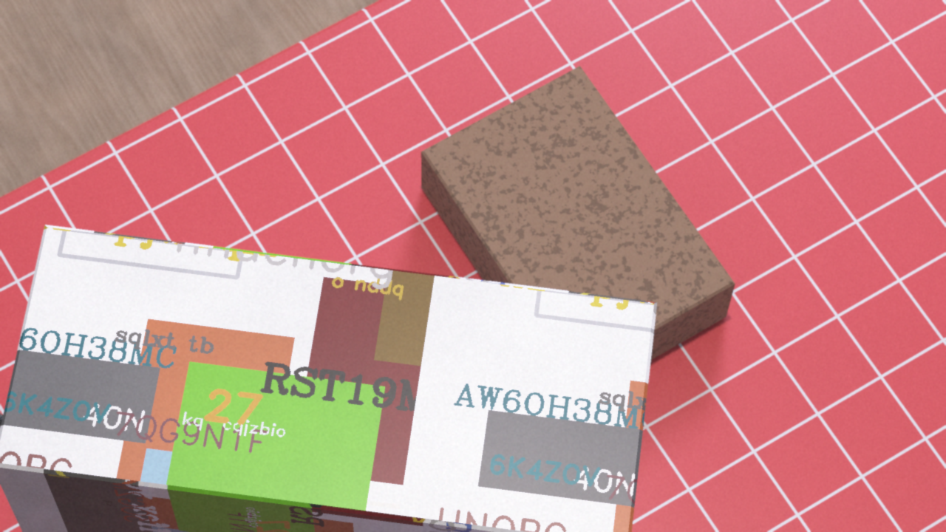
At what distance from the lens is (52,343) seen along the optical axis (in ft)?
1.948

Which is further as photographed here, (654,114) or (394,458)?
(654,114)

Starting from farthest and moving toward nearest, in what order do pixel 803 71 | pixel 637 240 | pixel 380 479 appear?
pixel 803 71 → pixel 637 240 → pixel 380 479

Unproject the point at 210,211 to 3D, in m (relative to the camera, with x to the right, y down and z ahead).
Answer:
(-0.088, -0.018, 0.855)

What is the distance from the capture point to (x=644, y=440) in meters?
0.824

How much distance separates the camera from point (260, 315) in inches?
23.52

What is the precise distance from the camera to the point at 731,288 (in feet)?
2.685

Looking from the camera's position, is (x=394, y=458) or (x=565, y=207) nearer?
(x=394, y=458)

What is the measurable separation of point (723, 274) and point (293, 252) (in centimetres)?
14.3

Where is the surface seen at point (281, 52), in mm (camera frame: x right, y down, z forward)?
(-66, -73, 881)

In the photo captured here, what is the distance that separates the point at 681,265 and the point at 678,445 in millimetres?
58

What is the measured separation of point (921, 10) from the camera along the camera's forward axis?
0.890 m

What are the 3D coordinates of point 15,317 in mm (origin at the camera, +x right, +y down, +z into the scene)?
(-150, 17, 838)

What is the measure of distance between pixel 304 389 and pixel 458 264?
262 millimetres

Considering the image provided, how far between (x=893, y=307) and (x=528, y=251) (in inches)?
4.91

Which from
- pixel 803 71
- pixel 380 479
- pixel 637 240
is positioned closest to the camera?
pixel 380 479

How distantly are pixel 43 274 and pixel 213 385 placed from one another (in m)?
0.049

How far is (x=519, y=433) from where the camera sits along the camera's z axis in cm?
58.7

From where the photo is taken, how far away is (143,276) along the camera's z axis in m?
0.601

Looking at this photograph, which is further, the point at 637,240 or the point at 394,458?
the point at 637,240

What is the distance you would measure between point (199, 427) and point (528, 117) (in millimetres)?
279

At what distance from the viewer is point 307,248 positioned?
85.0cm

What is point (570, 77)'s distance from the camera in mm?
845
